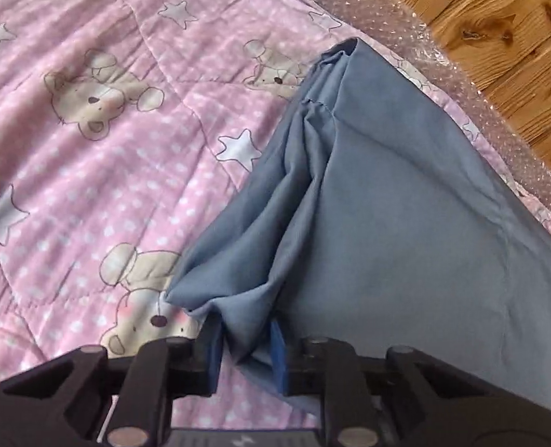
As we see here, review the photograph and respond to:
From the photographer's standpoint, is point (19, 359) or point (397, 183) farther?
point (397, 183)

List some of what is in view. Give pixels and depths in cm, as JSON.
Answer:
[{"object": "wooden plank floor", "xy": [527, 12], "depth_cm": 25.5}, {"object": "grey-blue garment", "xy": [398, 220], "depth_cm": 19.4}, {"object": "pink quilt", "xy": [34, 142], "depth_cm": 15.2}]

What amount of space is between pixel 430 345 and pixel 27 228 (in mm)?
203

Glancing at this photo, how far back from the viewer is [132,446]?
0.174ft

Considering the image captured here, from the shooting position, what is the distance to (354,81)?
0.23m

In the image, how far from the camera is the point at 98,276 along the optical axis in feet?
0.49

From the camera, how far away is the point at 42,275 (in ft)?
0.44

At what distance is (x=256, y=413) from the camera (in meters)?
0.16

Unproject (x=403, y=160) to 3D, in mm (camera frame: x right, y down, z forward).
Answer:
(75, -37, 213)

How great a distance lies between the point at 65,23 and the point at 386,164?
209 millimetres

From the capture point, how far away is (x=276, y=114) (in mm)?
238

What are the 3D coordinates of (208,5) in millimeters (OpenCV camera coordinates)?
(-47, -163, 250)

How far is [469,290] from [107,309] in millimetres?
194

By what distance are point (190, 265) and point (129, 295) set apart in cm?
2.9

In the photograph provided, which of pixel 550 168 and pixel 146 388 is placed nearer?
pixel 146 388

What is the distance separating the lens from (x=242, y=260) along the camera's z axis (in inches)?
6.21

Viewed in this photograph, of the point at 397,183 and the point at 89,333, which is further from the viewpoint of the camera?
the point at 397,183

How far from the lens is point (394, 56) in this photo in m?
0.32
